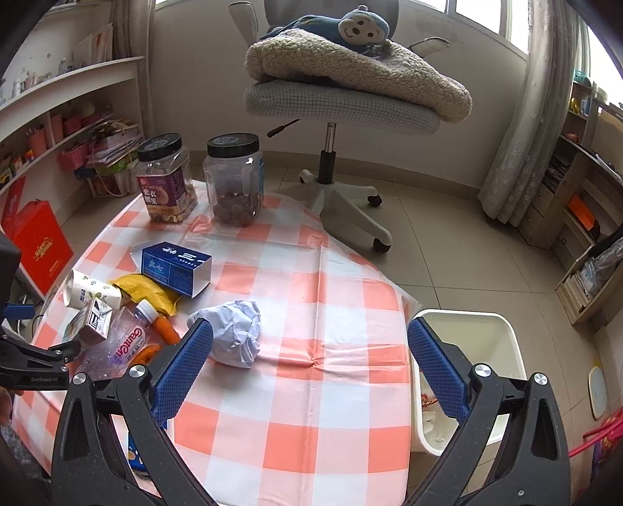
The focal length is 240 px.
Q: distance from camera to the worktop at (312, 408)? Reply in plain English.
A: The camera's distance to the worktop at (312, 408) comes out to 0.227 meters.
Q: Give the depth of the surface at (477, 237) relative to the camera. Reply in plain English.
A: The surface at (477, 237) appears at a camera distance of 0.983 meters.
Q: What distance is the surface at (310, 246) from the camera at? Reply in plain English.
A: Seen from the camera, the surface at (310, 246) lies at a depth of 0.412 meters.
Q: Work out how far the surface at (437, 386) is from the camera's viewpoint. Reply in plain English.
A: The distance from the camera to the surface at (437, 386) is 0.075 meters.
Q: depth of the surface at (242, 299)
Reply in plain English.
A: The depth of the surface at (242, 299) is 0.328 meters.
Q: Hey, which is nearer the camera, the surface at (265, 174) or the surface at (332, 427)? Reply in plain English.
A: Looking at the surface at (265, 174) and the surface at (332, 427), the camera sits closer to the surface at (332, 427).
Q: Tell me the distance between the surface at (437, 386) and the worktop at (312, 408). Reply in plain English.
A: The straight-line distance between the surface at (437, 386) and the worktop at (312, 408) is 0.198 meters.
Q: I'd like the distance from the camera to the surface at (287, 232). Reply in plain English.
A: The z-distance from the camera to the surface at (287, 232) is 0.437 meters.
